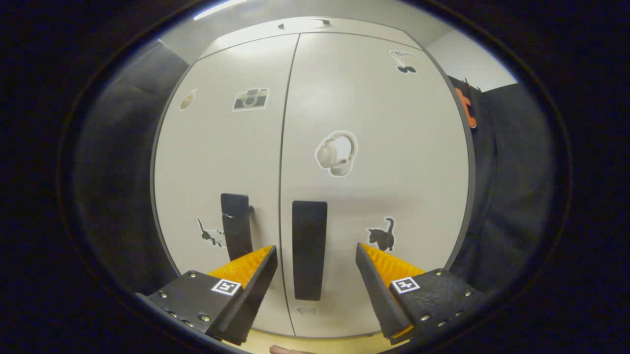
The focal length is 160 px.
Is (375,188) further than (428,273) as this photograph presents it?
Yes

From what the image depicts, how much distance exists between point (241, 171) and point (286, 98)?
0.371ft

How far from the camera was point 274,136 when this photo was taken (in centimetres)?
16.4

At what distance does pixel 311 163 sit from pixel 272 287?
0.634ft

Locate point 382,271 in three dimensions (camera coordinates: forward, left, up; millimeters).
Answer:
(88, -47, -74)

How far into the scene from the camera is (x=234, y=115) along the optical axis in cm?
16.7

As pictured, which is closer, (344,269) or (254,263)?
(254,263)

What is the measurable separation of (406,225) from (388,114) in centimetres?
14.3

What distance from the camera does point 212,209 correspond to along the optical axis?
0.567 feet

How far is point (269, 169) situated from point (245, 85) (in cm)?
14.4

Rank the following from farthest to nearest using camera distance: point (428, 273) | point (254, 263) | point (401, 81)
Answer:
point (401, 81)
point (254, 263)
point (428, 273)

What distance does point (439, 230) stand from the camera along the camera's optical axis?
149 mm

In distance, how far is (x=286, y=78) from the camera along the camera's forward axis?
160 mm

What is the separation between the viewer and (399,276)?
3.01 inches

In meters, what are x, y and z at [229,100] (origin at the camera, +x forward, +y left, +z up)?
(0.167, 0.121, 0.127)

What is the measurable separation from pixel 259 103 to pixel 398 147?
17.2cm

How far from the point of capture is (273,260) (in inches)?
5.14

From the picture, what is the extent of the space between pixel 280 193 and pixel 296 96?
129mm

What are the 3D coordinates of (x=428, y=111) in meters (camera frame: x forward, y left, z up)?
(0.147, -0.146, 0.102)

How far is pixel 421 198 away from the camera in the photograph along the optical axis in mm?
151

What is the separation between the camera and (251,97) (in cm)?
16.4

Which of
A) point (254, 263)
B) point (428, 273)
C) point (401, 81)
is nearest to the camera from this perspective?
point (428, 273)

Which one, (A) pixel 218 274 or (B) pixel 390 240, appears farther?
(B) pixel 390 240
